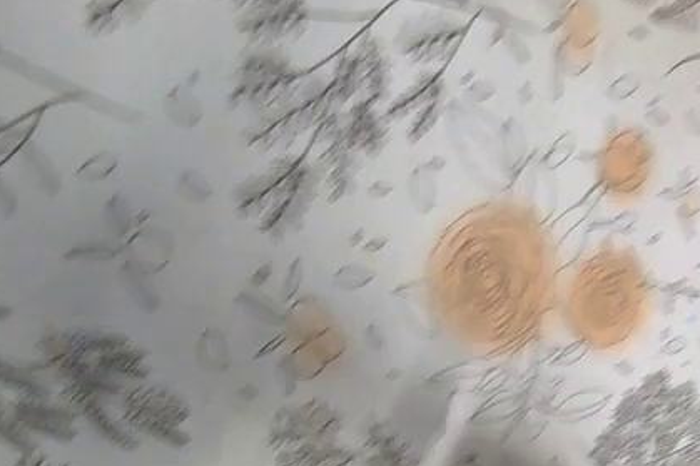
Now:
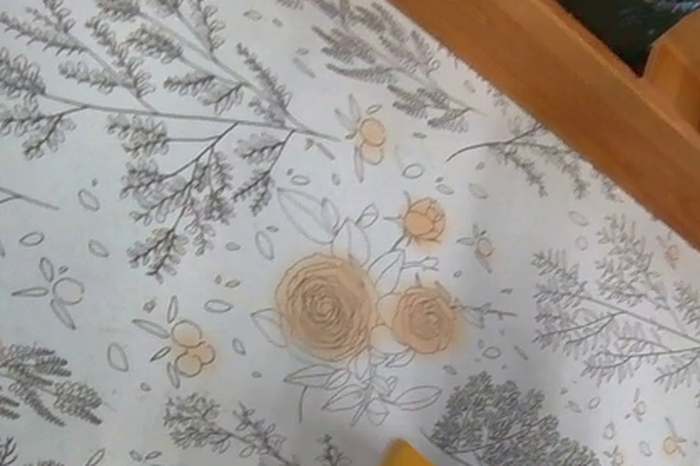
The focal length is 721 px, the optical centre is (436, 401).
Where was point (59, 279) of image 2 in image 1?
[136, 232]
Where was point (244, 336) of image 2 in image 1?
[383, 321]
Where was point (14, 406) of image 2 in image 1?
[67, 421]
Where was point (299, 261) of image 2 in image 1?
[465, 214]
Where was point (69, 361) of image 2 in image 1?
[146, 356]
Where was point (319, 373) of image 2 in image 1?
[472, 372]
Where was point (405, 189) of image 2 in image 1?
[609, 114]
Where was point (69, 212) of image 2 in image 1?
[155, 125]
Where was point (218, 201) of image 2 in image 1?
[366, 117]
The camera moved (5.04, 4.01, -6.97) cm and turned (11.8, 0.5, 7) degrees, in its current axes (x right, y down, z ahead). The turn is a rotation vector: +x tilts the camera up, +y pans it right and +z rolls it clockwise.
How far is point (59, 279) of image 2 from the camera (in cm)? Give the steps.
Match in image 1: (136, 232)
Lens distortion: small
With the camera's turn undone = (136, 232) rotated by (-11.8, -0.5, -7) degrees = (126, 420)
Shift in y = 420 - 279 = 141 px
Pixels from centre = 420 - 401 = 19 px
Depth = (focal length * move down - pixels from centre * move ahead) / shift = (721 * 4.01 - 19 * (-6.97)) / 141 = (2891.21 - (-132.43)) / 141 = 3023.64 / 141 = 21.4 cm
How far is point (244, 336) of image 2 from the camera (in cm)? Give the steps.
Match in image 1: (383, 321)
Lens distortion: small
With the camera's turn undone = (383, 321) rotated by (-11.8, -0.5, -7) degrees = (376, 477)
Shift in y = 477 - 336 = 141 px
Pixels from centre = 477 - 401 = 76 px
Depth = (focal length * move down - pixels from centre * move ahead) / shift = (721 * 4.01 - 76 * (-6.97)) / 141 = (2891.21 - (-529.72)) / 141 = 3420.93 / 141 = 24.3 cm
